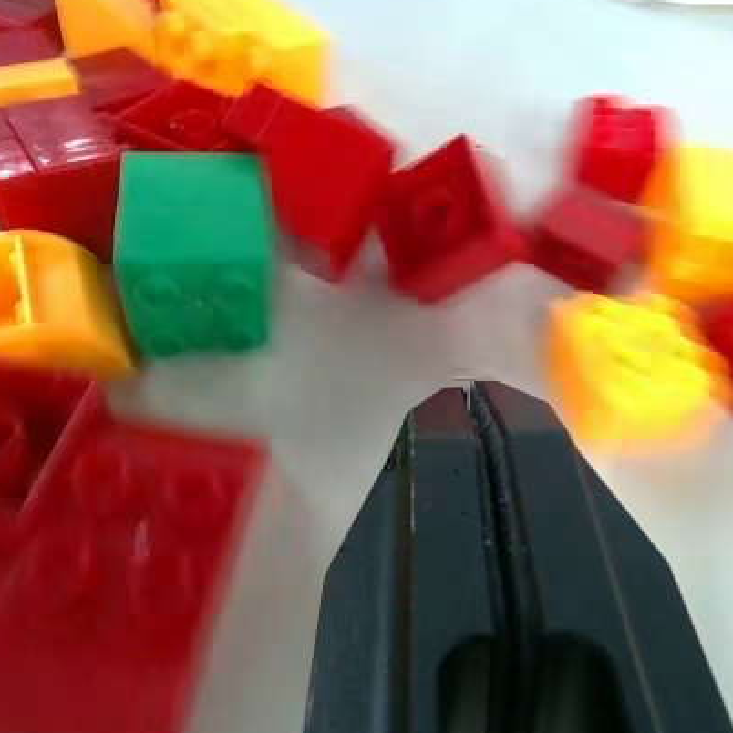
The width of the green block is 3.1 cm.
